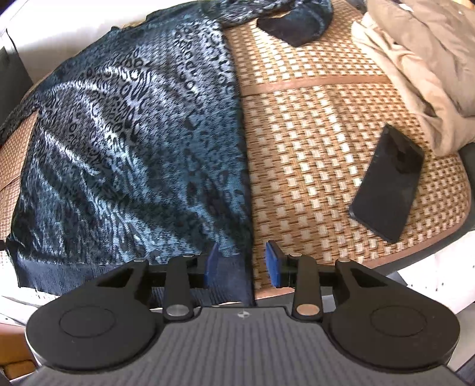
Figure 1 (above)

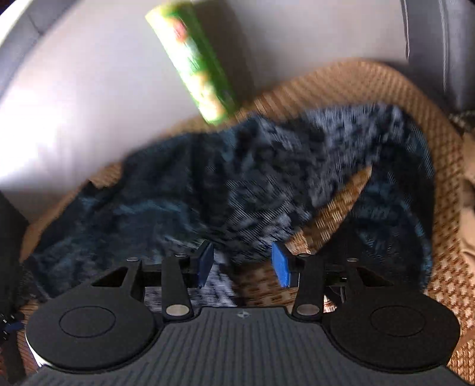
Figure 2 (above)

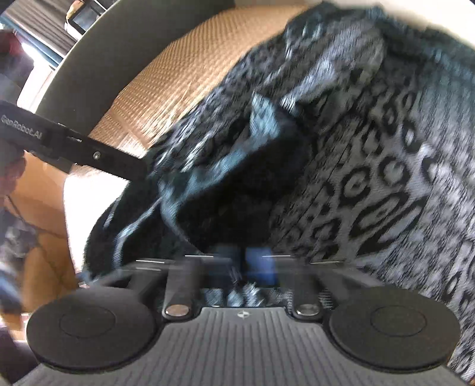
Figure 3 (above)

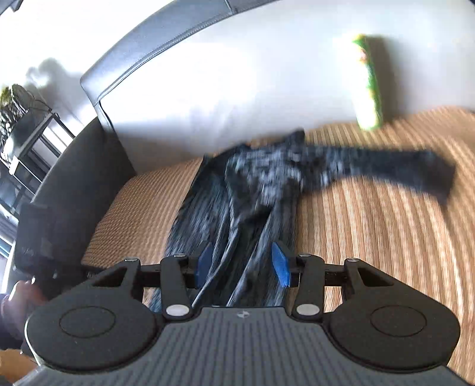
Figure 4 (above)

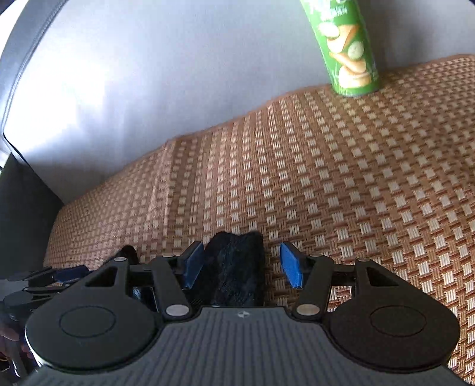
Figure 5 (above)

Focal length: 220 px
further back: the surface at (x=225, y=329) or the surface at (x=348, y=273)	the surface at (x=348, y=273)
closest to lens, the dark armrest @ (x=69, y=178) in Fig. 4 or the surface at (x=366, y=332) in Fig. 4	the surface at (x=366, y=332) in Fig. 4
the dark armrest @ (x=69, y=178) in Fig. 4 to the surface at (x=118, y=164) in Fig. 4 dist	206 mm
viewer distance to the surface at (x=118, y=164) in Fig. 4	723 mm
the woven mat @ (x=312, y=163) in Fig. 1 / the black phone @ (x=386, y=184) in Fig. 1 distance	91 mm
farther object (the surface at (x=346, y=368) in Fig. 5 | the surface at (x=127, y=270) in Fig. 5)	the surface at (x=127, y=270) in Fig. 5
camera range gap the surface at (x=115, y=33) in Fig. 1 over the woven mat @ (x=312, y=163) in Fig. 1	152 mm
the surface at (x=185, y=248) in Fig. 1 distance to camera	229 mm
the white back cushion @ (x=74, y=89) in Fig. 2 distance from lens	282 mm
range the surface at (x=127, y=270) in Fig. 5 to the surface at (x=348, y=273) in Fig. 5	90 mm
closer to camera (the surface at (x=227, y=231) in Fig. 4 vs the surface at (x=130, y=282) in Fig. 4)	the surface at (x=130, y=282) in Fig. 4
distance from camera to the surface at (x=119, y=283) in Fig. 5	66 mm
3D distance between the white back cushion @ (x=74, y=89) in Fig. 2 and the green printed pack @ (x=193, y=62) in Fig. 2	235 mm
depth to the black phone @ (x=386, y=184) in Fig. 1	206 mm
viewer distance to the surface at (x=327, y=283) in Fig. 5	72 mm
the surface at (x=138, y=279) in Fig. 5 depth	80 mm
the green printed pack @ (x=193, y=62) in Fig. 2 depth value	273 mm
